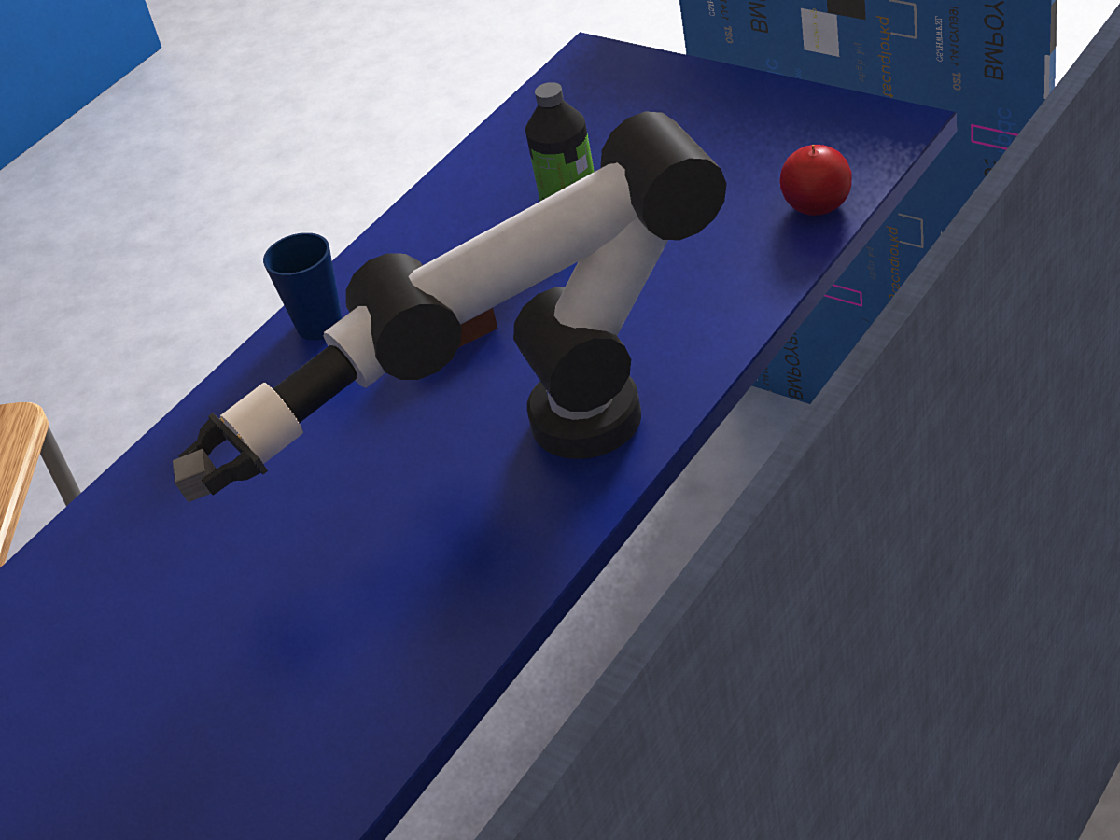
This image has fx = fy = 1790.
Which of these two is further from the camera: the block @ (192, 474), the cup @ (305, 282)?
the cup

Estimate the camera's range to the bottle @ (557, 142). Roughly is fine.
2.0m

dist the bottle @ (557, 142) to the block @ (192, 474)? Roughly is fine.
0.6m

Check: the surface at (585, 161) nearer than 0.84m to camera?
no

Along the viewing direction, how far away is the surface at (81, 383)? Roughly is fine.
3.3m

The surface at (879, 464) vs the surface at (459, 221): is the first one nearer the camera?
yes

